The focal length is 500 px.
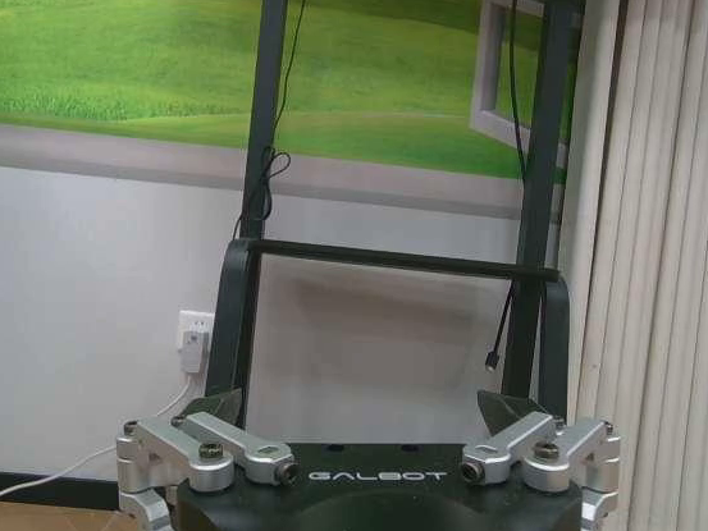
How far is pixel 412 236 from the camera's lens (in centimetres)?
106.6

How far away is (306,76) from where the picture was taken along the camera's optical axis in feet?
3.42

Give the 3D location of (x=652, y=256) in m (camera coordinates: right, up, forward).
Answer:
(0.556, 0.016, 0.952)

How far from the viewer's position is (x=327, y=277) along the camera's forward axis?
1052 mm

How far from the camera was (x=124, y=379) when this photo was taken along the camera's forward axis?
101.9 cm

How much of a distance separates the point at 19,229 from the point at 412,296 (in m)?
0.82

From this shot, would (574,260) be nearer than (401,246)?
Yes

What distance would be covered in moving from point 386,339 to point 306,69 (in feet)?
1.92

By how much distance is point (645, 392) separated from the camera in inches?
37.42

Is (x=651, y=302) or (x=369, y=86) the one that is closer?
(x=651, y=302)

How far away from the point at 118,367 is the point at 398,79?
83.8 cm

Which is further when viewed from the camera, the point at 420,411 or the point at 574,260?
the point at 420,411

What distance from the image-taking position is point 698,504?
950 mm

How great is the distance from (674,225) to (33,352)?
50.69 inches

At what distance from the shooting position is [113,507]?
98.2 centimetres

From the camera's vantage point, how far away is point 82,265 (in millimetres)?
1010

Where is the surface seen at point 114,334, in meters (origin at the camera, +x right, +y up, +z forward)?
(-0.498, -0.144, 1.017)

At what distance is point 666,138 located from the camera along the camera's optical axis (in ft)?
3.13

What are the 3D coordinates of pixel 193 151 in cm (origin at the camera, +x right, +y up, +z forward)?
(-32.9, 23.4, 102.5)

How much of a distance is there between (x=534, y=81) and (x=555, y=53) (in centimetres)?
14.2

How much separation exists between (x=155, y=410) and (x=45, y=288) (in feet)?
1.11
